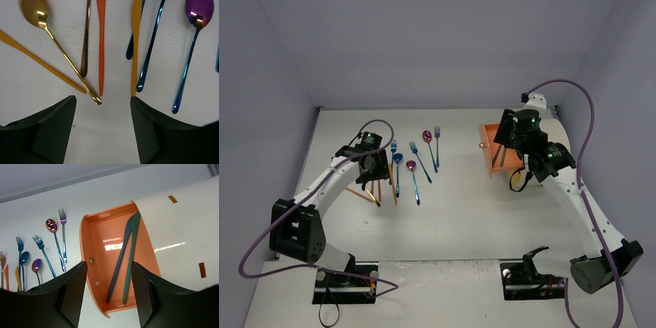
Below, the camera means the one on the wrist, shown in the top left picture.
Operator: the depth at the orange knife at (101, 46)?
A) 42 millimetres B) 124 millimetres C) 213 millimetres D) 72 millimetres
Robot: C
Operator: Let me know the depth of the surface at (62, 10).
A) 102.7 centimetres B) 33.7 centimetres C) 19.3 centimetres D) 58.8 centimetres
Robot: C
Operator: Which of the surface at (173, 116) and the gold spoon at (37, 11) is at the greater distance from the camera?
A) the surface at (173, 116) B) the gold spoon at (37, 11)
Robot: A
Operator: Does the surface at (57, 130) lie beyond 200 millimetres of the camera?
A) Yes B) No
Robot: B
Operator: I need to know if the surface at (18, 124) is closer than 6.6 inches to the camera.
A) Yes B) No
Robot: A
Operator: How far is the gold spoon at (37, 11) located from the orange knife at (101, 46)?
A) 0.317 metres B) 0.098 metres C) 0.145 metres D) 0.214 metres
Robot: B
